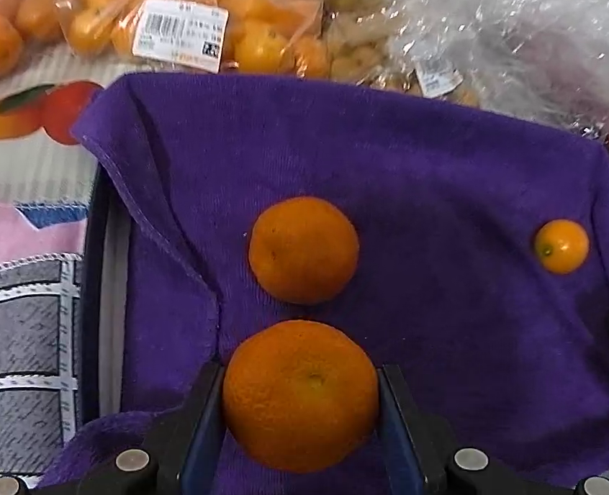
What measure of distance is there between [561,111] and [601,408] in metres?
0.207

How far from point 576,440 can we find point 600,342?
0.066 m

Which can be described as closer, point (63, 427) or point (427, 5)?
point (63, 427)

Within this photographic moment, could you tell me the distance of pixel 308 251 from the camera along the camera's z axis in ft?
0.535

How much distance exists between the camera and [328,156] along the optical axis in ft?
0.733

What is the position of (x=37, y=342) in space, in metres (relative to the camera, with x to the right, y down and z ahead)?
(-0.105, 0.037, 0.150)

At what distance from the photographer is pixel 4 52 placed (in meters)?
0.204

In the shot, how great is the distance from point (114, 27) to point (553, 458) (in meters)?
0.340

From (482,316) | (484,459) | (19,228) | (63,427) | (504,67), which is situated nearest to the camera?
(484,459)

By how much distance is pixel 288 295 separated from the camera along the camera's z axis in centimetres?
17.0

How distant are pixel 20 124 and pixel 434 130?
231 millimetres

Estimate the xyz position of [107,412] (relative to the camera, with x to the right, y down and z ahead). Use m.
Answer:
(-0.068, 0.057, 0.136)

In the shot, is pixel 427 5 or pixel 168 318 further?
pixel 427 5

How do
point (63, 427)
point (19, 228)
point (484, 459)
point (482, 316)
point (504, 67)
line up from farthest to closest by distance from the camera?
point (504, 67), point (482, 316), point (19, 228), point (63, 427), point (484, 459)

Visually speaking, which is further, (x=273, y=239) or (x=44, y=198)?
(x=44, y=198)

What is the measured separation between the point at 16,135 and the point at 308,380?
205 mm

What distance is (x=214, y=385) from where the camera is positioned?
0.101 meters

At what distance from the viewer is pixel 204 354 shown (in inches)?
6.46

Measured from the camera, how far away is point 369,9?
0.821 ft

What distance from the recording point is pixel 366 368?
0.346ft

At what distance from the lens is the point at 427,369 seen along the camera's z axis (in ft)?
0.623

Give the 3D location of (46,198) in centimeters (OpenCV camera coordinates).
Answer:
(-12.2, -2.4, 18.5)

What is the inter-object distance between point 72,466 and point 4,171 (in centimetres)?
15.5
